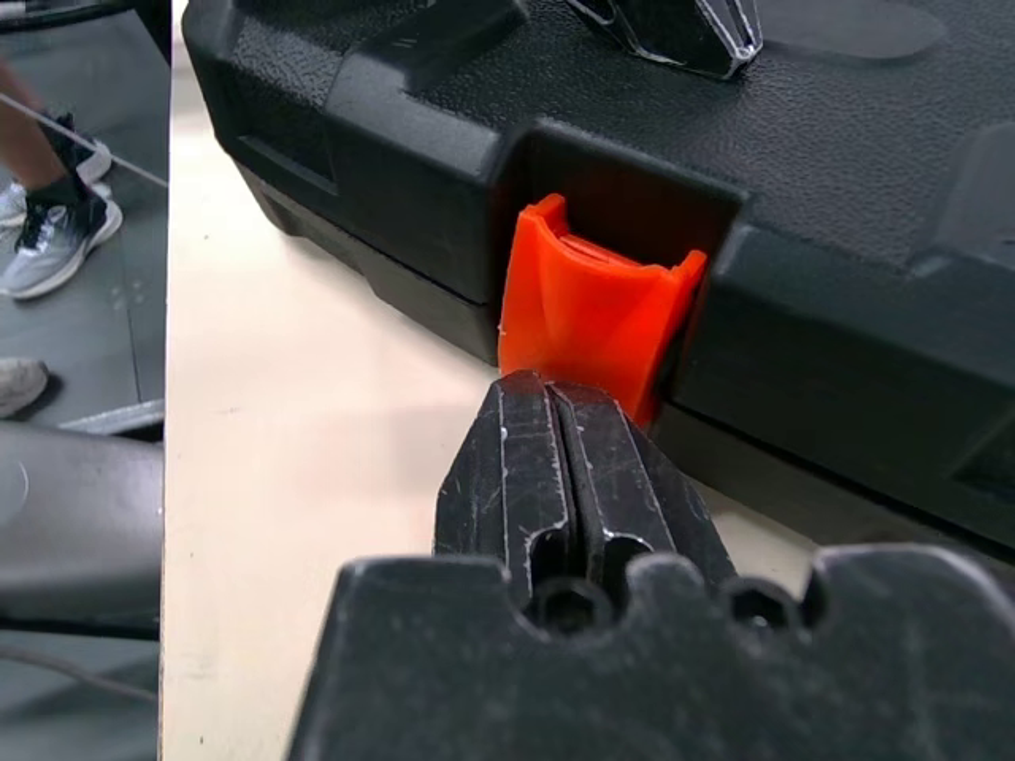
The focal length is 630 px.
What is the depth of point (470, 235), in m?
0.106
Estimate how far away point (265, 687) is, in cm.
10.9
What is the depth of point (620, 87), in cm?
10.1
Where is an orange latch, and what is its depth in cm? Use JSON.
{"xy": [597, 309], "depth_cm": 9.4}
